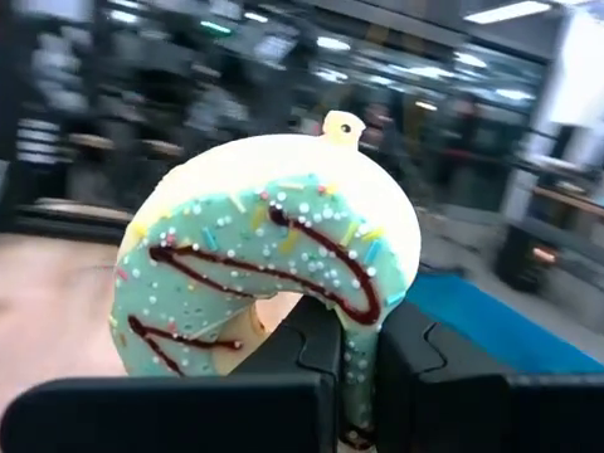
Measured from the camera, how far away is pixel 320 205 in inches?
3.03

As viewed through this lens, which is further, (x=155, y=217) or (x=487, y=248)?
(x=487, y=248)

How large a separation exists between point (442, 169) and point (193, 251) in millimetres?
4565

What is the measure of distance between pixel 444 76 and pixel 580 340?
274.2 cm

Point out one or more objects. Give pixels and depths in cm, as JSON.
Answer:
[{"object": "toy doughnut", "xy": [274, 271], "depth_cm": 8.2}]

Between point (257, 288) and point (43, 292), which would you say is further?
point (43, 292)

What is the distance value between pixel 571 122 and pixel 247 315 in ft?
15.58

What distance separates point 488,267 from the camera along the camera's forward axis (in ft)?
12.11

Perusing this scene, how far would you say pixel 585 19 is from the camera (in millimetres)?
3760

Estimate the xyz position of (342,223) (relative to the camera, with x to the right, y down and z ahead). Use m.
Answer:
(0.008, -0.001, 0.077)

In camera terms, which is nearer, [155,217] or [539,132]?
[155,217]

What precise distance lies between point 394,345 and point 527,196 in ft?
14.09

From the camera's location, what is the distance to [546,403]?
3.3cm

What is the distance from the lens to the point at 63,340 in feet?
1.35

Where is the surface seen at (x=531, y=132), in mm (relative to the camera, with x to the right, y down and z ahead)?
(2405, -981, 4141)

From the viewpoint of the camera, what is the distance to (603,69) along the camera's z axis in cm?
373.4

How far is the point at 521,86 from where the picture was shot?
406.0 centimetres

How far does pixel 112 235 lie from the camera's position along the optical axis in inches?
25.09
